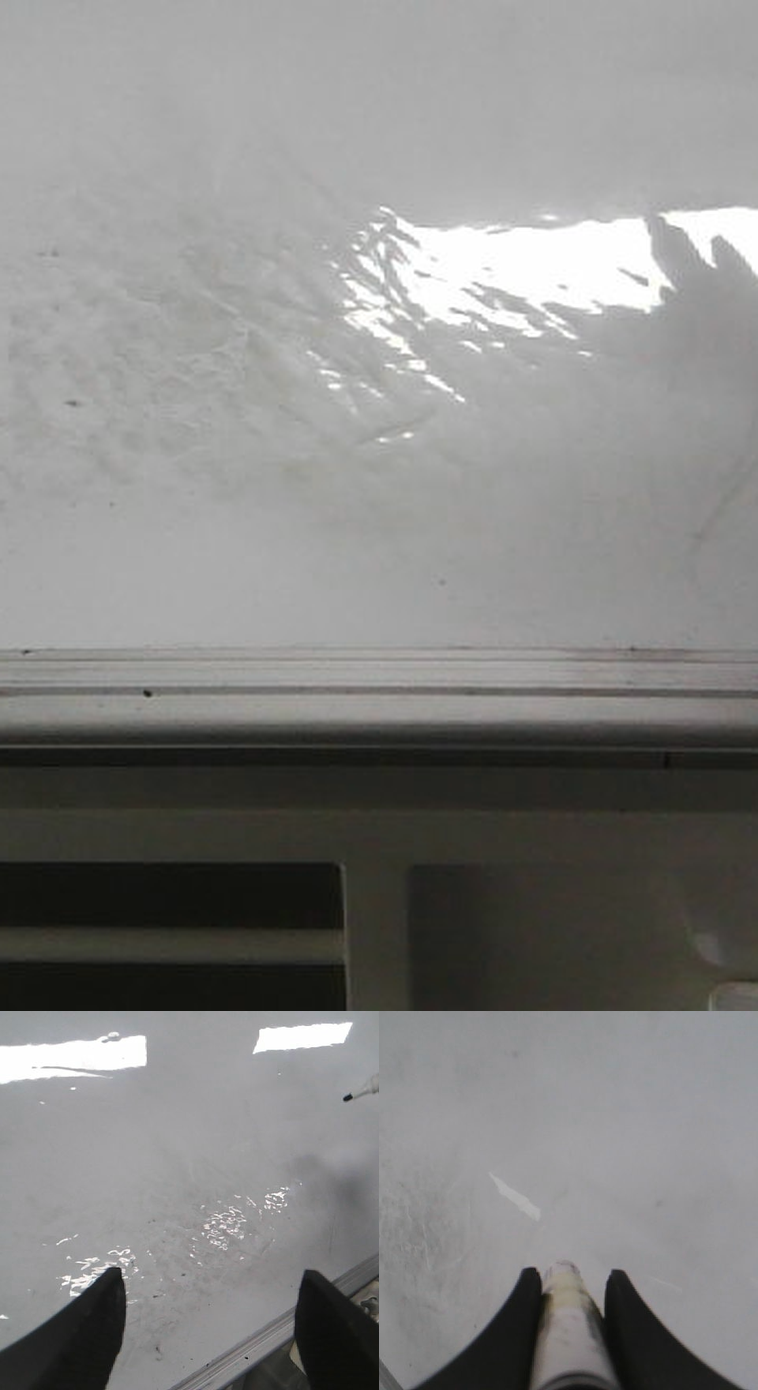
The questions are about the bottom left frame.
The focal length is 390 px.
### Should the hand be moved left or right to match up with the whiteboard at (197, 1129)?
left

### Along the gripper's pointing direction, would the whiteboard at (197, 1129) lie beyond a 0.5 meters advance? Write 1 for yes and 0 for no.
0

